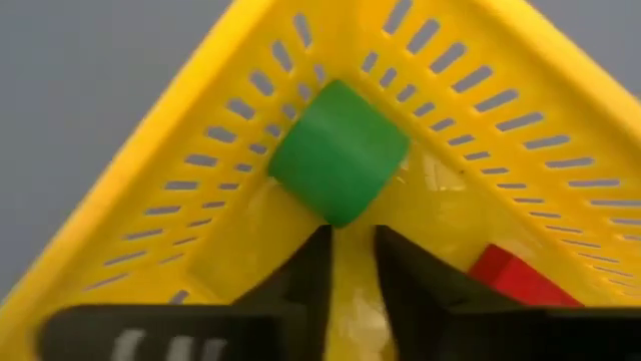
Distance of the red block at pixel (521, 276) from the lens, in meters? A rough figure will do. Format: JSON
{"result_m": 0.11}
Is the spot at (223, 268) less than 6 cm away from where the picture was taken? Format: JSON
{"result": false}
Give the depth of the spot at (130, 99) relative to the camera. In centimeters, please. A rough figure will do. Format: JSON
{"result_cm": 10}
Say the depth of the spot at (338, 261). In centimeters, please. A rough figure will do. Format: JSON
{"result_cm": 11}
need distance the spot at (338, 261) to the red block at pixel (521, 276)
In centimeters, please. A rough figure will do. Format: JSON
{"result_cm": 6}
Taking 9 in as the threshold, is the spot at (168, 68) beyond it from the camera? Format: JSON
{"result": false}
